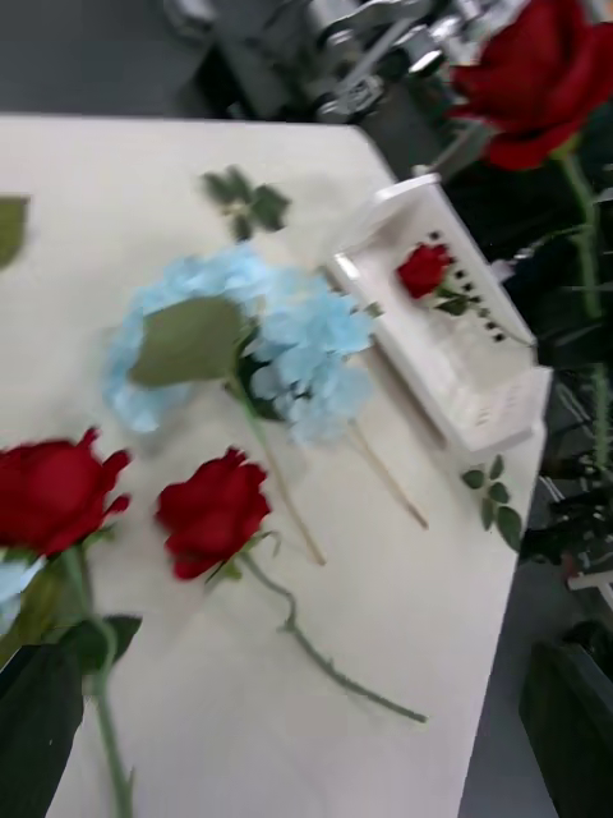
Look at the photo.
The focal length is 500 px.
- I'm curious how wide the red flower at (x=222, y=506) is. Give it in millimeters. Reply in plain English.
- Best guess: 75 mm.
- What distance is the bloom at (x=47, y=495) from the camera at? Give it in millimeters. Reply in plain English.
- Close to 252 mm.
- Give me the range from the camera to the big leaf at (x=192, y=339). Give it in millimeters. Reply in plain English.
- 311 mm or so.
